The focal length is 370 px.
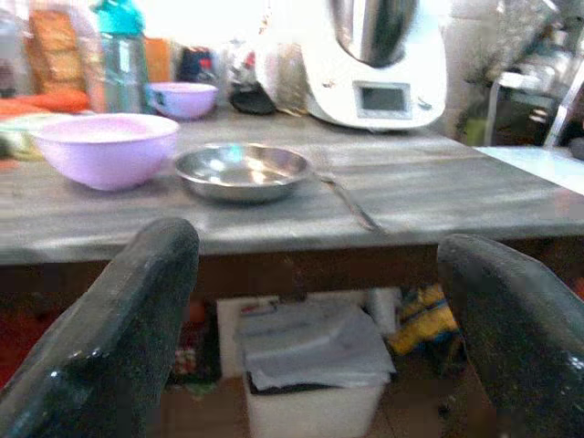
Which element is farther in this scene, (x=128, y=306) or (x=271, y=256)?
(x=271, y=256)

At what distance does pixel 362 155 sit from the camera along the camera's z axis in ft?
1.894

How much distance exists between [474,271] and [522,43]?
953 millimetres

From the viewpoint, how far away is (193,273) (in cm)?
10.0

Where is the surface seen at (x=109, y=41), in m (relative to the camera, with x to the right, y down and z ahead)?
(-0.299, -0.287, 0.597)

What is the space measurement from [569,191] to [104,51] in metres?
0.717

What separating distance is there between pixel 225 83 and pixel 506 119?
66.5cm

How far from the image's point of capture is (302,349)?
0.822 m

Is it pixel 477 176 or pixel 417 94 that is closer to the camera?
pixel 477 176

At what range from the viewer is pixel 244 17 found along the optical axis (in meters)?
0.877

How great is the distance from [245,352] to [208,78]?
618 mm

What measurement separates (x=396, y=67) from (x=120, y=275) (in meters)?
0.782

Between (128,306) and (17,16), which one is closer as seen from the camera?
(128,306)

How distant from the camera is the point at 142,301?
65mm

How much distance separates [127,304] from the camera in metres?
0.062

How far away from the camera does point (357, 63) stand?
73.5cm

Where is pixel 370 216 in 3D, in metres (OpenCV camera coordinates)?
(0.078, -0.001, 0.374)

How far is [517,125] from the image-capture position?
2.707ft

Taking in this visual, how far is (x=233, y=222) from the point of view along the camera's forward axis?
351mm

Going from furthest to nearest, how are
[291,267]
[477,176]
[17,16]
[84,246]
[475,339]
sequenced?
[17,16], [477,176], [291,267], [84,246], [475,339]

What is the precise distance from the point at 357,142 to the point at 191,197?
0.362m

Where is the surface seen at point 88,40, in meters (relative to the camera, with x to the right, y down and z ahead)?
(-0.334, -0.289, 0.599)

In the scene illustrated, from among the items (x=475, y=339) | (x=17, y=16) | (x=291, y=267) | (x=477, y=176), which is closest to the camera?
(x=475, y=339)
